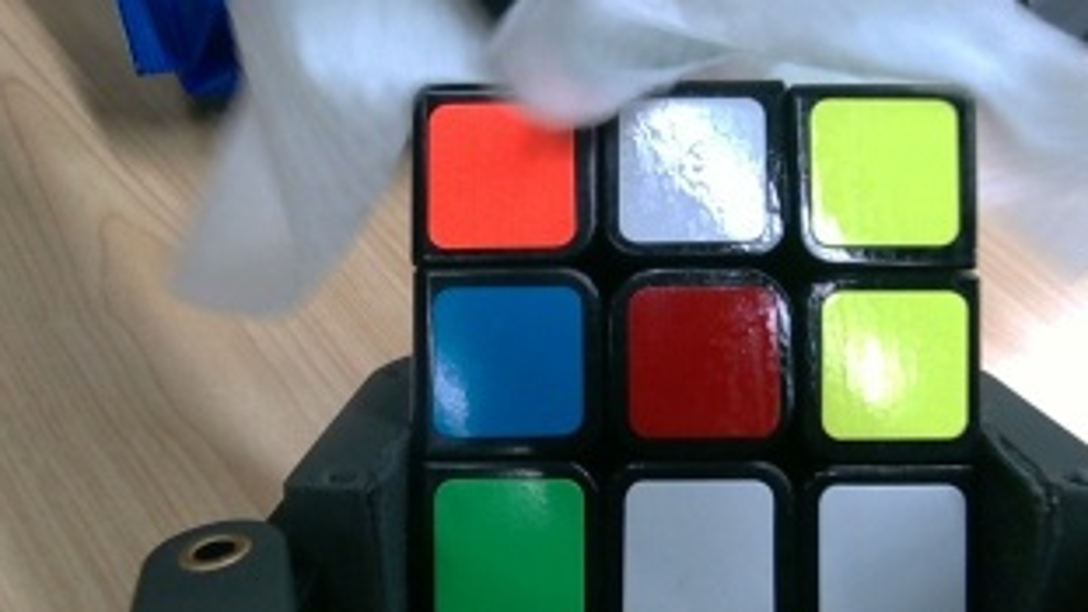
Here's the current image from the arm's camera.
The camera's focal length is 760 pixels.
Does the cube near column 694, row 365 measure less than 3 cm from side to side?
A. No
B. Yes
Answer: B
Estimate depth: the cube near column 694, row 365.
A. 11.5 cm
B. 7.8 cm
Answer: B
